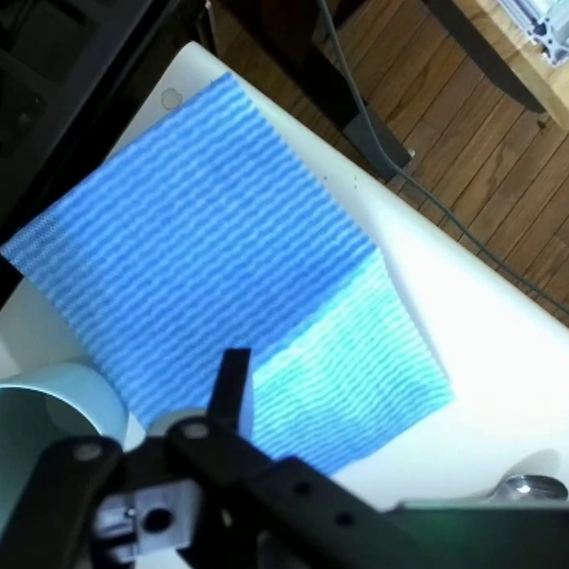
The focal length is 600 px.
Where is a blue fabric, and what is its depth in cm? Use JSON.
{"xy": [198, 256], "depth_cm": 33.8}
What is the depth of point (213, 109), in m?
0.34
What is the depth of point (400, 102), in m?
1.28
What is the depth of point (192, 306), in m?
0.34
